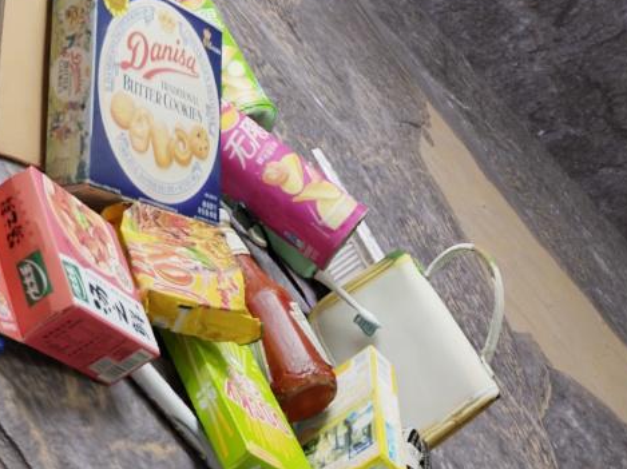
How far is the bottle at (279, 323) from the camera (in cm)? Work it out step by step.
Edges: (223, 206), (317, 415)
Physical size parallel to the image plane ≈ 18.7 cm
Size in pixels = sqrt((317 - 223)^2 + (415 - 206)^2) = 229 px
Focal length ≈ 1230 px
Distance from the camera = focal length * physical size / size in pixels = 1230 * 18.7 / 229 = 100.4 cm
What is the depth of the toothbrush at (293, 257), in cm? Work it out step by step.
Edges: (223, 200), (381, 325)
Physical size parallel to the image plane ≈ 18.5 cm
Size in pixels = sqrt((381 - 223)^2 + (325 - 200)^2) = 201 px
Distance from the camera = focal length * physical size / size in pixels = 1230 * 18.5 / 201 = 113.2 cm
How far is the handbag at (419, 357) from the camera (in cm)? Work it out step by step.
Edges: (330, 360), (475, 245)
Physical size parallel to the image plane ≈ 16.7 cm
Size in pixels = sqrt((475 - 330)^2 + (360 - 245)^2) = 185 px
Distance from the camera = focal length * physical size / size in pixels = 1230 * 16.7 / 185 = 111.0 cm
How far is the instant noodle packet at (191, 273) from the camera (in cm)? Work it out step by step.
Edges: (102, 213), (260, 337)
Physical size parallel to the image plane ≈ 14.6 cm
Size in pixels = sqrt((260 - 102)^2 + (337 - 213)^2) = 201 px
Distance from the camera = focal length * physical size / size in pixels = 1230 * 14.6 / 201 = 89.3 cm
